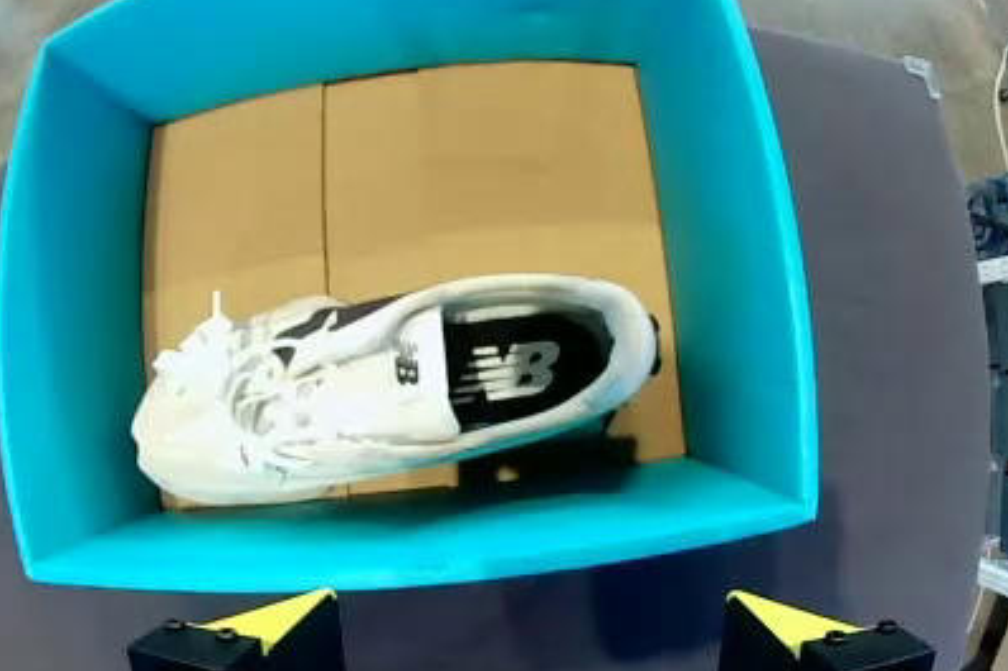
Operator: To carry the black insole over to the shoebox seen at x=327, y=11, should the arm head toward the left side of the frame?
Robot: yes
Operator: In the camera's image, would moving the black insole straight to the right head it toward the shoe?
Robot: no
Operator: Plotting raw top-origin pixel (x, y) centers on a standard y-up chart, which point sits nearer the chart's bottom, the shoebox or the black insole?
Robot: the shoebox
